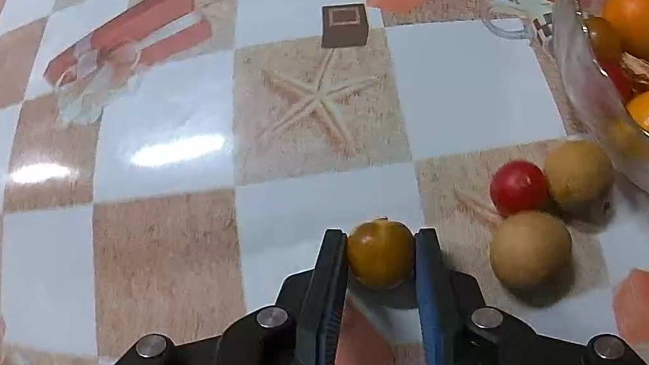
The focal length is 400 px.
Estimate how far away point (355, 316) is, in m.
0.121
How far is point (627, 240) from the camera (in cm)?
13.3
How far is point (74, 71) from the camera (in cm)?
15.7
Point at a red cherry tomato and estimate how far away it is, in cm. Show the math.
Position in the image: (519, 188)
Opposite edges: (489, 193), (546, 180)
Apparent span = √((546 - 489)² + (193 - 180)²) = 58 px
Actual span ≈ 1.9 cm
Depth = focal length · actual span / apparent span = 400 · 1.9 / 58 = 13.1 cm
